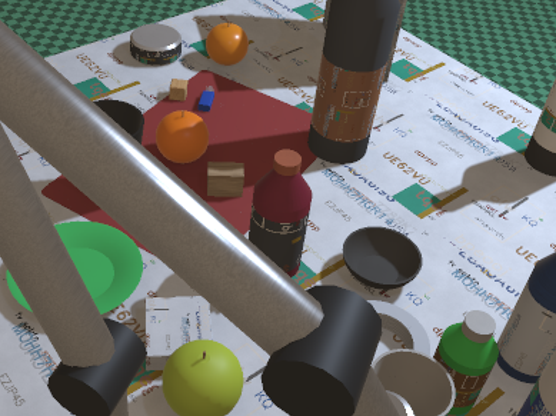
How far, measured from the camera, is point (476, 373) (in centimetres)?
74.9

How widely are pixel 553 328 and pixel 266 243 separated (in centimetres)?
31.7

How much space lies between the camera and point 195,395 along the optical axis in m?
0.711

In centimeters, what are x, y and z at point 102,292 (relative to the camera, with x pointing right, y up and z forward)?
(-20.5, -9.8, 86.3)

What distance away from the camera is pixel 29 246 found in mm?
480

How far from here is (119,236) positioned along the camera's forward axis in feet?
3.008

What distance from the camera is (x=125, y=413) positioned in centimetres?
60.2

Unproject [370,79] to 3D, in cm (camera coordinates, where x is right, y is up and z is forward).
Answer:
(12.1, 16.9, 99.7)

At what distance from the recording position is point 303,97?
3.952 feet

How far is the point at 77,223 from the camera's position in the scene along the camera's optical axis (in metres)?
0.924

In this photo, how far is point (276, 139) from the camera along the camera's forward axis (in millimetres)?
1117

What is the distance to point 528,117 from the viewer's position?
48.23 inches

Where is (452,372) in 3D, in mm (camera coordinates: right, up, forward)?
(173, -164, 757)
